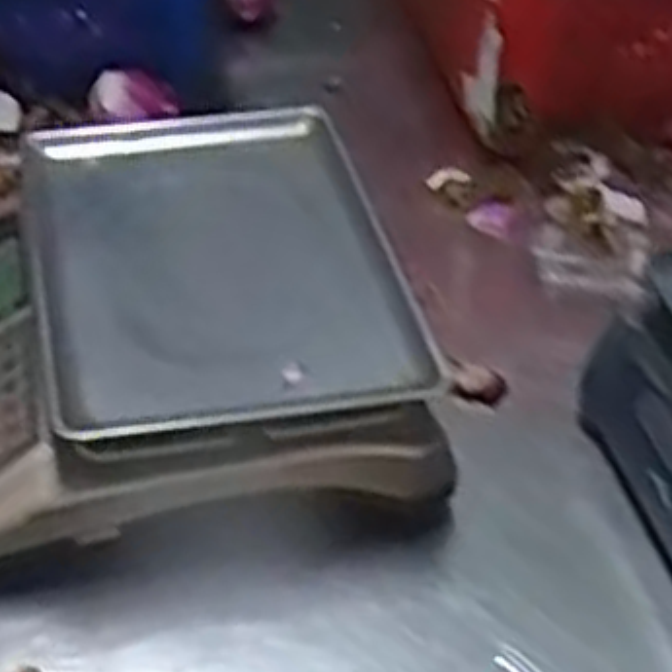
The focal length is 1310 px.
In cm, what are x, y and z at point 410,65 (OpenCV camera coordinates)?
(7.6, -27.9, 135.6)

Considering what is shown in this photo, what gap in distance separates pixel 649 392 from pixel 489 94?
1.188 ft

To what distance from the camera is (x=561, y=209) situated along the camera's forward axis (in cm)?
111.9

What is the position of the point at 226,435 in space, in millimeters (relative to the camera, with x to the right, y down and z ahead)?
(-67, 61, 801)

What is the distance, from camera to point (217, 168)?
0.979m

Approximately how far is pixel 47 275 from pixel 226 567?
23.4 cm

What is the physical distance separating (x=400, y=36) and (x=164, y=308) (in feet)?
2.040

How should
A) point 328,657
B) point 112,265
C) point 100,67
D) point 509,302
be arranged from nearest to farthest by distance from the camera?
point 328,657
point 112,265
point 509,302
point 100,67

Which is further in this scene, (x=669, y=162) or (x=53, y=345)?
(x=669, y=162)

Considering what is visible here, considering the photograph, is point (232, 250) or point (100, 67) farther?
point (100, 67)

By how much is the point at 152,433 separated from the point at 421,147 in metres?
0.598

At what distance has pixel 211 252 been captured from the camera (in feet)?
2.989

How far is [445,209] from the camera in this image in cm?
118.5

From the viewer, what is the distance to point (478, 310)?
3.694 feet

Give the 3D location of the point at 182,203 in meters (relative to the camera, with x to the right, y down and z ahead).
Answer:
(-0.113, -0.098, 0.958)

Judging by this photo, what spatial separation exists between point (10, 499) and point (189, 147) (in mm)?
336

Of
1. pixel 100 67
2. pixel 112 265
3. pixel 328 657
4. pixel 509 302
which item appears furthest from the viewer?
pixel 100 67

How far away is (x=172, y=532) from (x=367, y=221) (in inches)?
10.36

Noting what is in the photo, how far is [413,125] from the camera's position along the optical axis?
131.2 cm

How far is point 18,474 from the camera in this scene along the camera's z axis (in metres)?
0.787

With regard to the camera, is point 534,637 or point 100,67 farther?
point 100,67

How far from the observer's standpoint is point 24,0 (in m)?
1.140

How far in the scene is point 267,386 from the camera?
0.811 m
